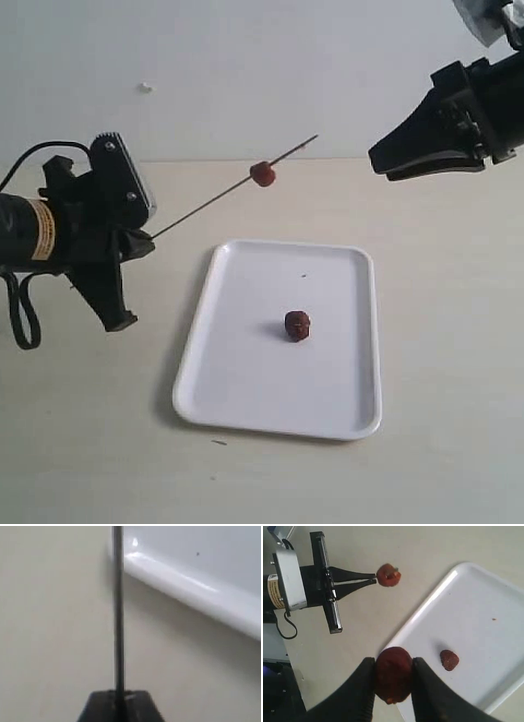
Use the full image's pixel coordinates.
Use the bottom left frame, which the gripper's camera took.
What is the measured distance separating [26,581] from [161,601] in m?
0.107

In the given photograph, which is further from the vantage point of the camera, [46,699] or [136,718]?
[46,699]

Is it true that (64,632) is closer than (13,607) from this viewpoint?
Yes

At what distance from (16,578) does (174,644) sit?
13.3cm

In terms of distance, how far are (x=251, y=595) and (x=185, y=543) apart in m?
0.049

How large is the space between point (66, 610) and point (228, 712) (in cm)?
11.8

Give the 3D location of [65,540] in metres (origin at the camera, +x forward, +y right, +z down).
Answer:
(0.289, -0.043, -0.056)

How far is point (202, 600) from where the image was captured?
0.730 feet

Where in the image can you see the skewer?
(118,547)

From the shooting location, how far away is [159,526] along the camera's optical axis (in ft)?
0.833

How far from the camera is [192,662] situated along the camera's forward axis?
222mm

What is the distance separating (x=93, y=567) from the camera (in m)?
0.271

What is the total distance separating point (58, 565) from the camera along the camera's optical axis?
0.286 meters

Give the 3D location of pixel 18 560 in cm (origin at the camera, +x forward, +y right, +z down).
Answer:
(30.7, -8.0, -4.5)

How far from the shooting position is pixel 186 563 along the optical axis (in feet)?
0.781

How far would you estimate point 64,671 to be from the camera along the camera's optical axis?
0.260 metres

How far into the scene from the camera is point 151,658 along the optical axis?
0.766 feet

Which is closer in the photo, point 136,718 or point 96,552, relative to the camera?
point 136,718
